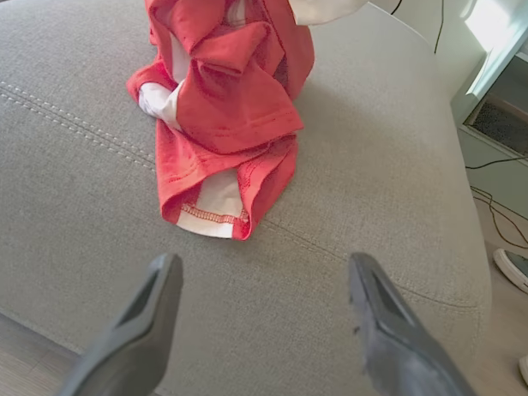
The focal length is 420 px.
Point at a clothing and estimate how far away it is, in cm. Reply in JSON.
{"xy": [219, 84], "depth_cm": 29.4}
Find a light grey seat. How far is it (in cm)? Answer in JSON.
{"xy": [17, 129], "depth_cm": 30.2}
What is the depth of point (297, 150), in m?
0.33
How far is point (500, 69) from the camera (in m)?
1.24
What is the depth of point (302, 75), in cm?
34.6
